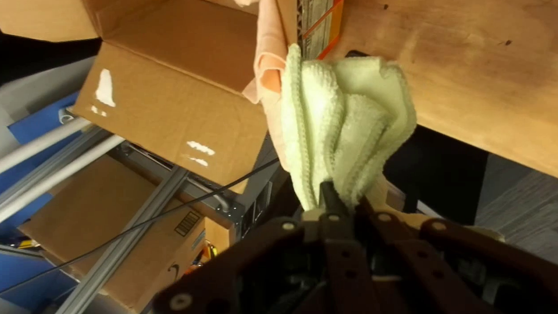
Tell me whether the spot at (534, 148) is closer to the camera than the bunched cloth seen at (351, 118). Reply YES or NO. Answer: NO
